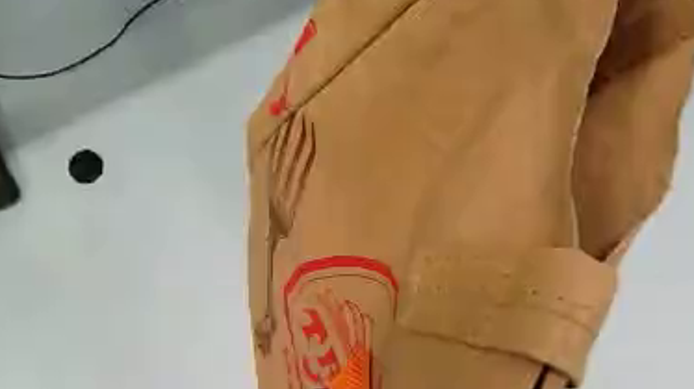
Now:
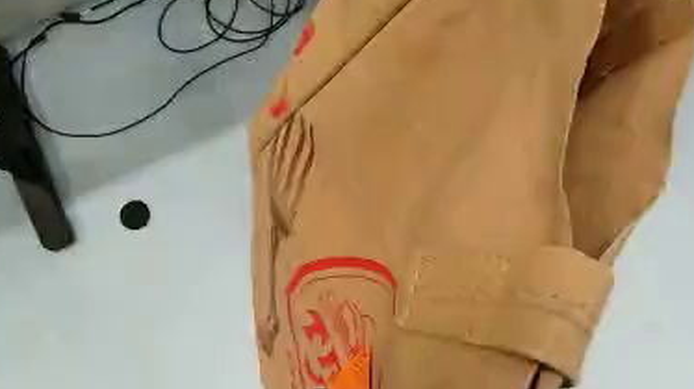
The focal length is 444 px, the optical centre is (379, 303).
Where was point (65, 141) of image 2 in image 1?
[3, 84]
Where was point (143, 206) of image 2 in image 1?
[95, 156]
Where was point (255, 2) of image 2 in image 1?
out of view
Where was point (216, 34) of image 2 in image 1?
out of view
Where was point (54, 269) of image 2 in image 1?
out of view
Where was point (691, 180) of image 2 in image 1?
out of view
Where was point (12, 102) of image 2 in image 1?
out of view
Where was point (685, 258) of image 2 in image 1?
out of view
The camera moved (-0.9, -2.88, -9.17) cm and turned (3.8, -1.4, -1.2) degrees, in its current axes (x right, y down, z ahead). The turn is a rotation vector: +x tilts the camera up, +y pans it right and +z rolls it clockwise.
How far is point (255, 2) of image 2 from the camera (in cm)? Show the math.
Match in image 1: out of view, so can't triangulate
Depth by eye: about 116.6 cm
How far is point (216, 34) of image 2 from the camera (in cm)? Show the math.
Match in image 1: out of view, so can't triangulate
Depth by eye: about 115.3 cm
